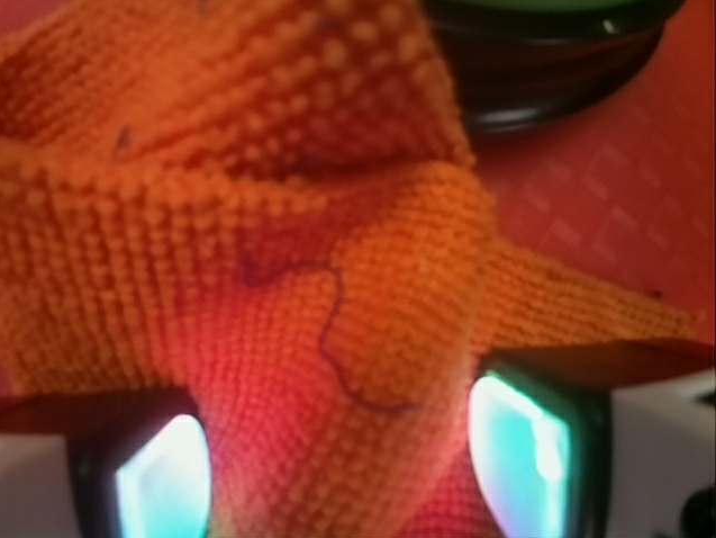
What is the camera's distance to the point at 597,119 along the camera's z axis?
6.4cm

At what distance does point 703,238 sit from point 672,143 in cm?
1.9

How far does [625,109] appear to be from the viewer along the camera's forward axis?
0.212 feet

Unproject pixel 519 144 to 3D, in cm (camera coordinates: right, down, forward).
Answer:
(2.7, -2.1, 6.2)

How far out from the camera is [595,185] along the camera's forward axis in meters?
0.064

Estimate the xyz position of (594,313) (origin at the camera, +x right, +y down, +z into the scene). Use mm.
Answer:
(40, 7, 62)

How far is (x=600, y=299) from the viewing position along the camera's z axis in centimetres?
6.3

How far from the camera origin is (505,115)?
5.8 cm

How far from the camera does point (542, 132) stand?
6.2 centimetres

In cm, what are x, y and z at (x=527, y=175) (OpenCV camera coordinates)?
(2.9, -1.6, 6.3)

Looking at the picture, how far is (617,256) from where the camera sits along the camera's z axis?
0.065 meters

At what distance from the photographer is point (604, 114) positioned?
6.4 centimetres

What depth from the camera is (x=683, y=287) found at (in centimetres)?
6.7

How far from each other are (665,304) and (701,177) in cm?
2.6

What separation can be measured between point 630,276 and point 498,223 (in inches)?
1.08

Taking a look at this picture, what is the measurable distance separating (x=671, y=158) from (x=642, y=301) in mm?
28
